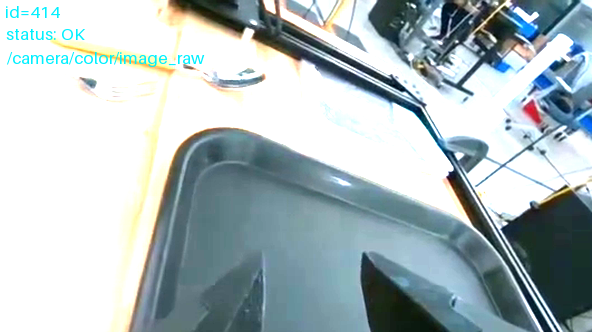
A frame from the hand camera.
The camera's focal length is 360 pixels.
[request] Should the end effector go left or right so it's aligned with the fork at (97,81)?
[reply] left
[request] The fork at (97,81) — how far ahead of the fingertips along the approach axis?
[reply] about 7.8 inches
